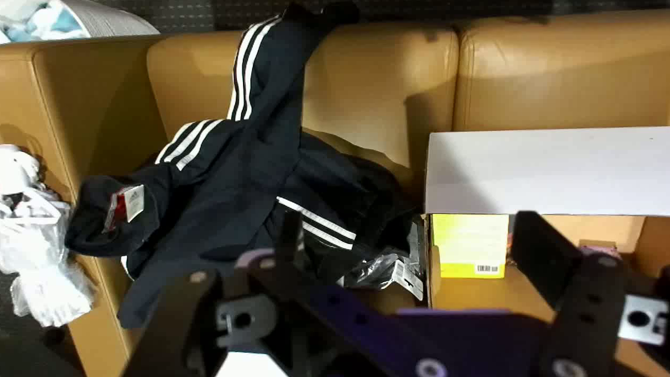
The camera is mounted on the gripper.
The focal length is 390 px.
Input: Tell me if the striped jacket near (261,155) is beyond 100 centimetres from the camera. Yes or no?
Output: No.
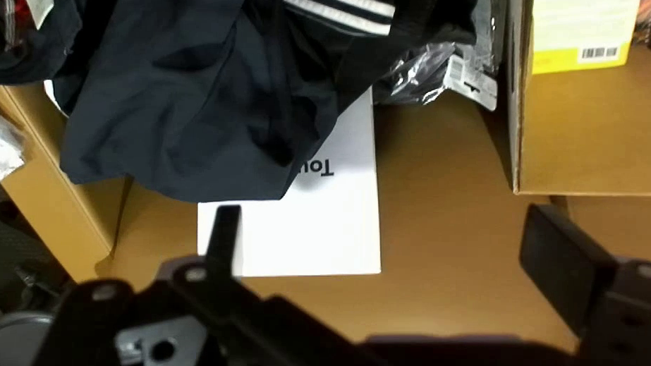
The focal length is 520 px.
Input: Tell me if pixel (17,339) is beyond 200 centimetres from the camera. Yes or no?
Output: No.
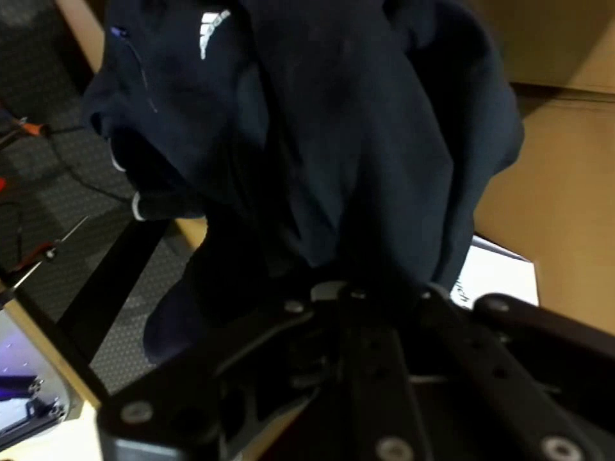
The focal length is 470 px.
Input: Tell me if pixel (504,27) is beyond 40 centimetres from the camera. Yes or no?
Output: Yes.
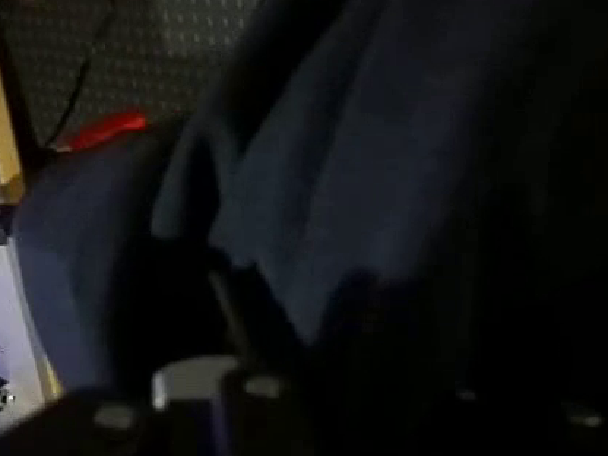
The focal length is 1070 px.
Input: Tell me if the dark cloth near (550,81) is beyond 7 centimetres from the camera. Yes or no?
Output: Yes.
